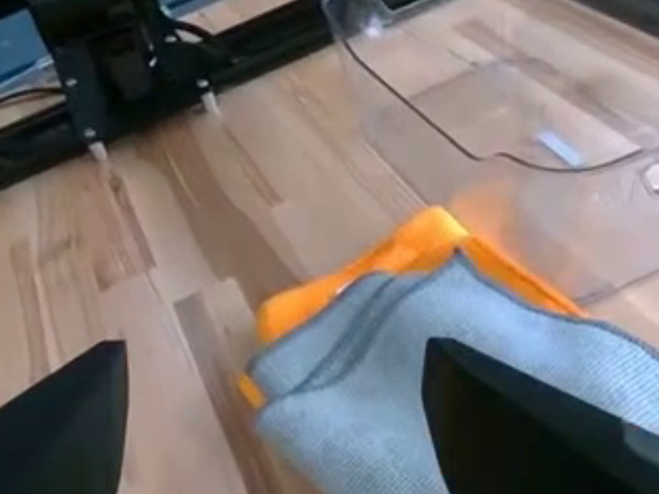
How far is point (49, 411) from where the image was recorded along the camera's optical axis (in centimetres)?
7.3

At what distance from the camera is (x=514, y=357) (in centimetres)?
30.1

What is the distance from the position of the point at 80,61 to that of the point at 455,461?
1.787 feet

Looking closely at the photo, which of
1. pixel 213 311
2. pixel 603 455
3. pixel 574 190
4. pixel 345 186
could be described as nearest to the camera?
pixel 603 455

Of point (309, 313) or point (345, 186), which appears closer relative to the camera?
point (309, 313)

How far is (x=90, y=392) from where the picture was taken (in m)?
0.080

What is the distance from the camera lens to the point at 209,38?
62.3 centimetres

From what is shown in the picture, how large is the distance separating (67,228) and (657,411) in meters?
0.403

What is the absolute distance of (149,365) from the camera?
0.395m

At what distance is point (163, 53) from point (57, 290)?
0.247 m

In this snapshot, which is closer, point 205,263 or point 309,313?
point 309,313

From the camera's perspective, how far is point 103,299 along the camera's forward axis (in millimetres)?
441

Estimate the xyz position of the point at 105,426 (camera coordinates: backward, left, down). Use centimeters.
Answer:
(-8.6, 3.0, 2.4)

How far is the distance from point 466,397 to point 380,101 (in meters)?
0.366

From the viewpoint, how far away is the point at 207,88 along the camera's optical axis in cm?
58.2

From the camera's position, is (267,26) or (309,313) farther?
(267,26)

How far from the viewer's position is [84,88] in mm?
566

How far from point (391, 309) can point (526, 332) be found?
6.5cm

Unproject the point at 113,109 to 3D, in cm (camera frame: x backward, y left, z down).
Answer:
(-57.2, 19.0, -12.1)

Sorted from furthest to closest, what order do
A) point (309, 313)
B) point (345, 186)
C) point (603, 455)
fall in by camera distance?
point (345, 186) > point (309, 313) > point (603, 455)

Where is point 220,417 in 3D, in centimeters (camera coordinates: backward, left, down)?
(-36.2, 6.0, 9.3)

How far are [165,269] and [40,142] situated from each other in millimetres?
205

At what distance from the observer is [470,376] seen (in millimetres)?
93
